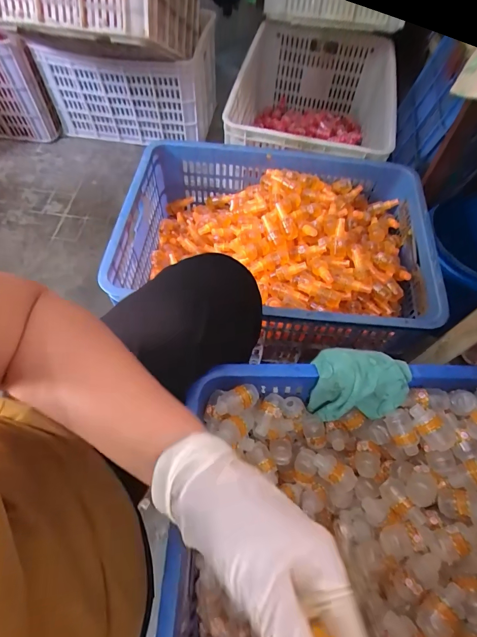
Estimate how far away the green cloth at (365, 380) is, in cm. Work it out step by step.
Opposite edges: (311, 391), (409, 391)
Real size ≈ 13.0 cm
Apparent size = 409 - 311 = 98 px
Focal length ≈ 360 px
Distance = focal length * real size / apparent size = 360 * 13.0 / 98 = 47.8 cm
